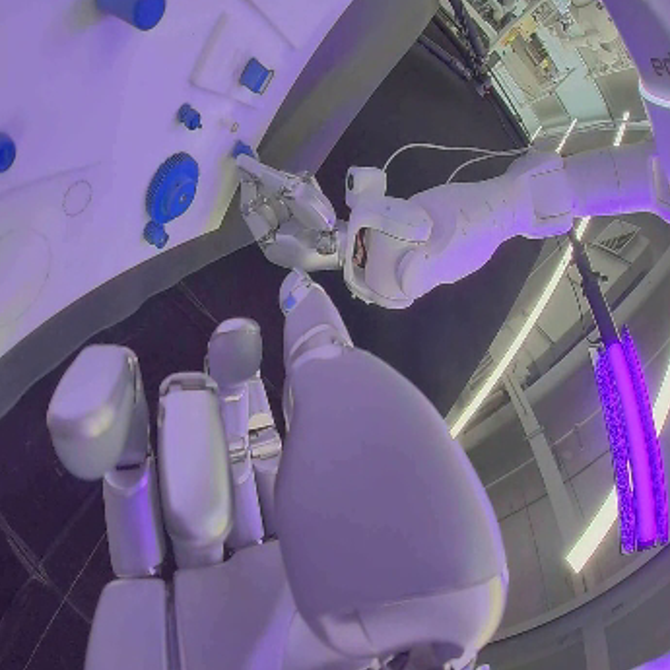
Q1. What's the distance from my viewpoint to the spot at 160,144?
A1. Approximately 0.168 m.

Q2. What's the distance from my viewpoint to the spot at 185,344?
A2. Approximately 0.847 m.

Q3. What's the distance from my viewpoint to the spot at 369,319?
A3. Approximately 1.179 m.

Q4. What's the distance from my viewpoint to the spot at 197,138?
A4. Approximately 0.207 m.

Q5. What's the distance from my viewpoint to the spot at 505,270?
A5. Approximately 1.260 m.

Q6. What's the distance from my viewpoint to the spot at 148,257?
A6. Approximately 0.249 m.

